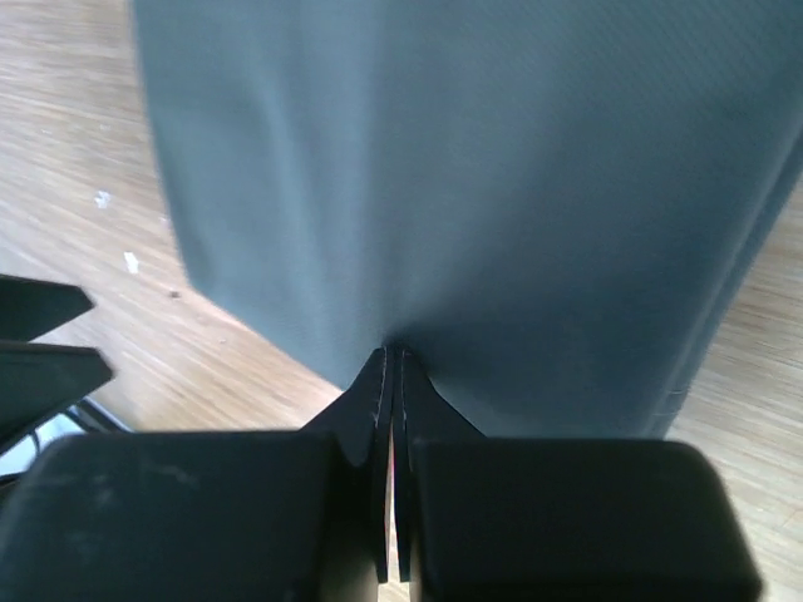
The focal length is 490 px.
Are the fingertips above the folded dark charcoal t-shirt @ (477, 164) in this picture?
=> No.
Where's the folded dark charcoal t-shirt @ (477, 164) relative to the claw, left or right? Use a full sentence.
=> The lateral correction needed for the folded dark charcoal t-shirt @ (477, 164) is to the right.
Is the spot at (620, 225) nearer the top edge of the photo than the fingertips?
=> Yes.
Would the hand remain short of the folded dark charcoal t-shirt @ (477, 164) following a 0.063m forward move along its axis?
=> No
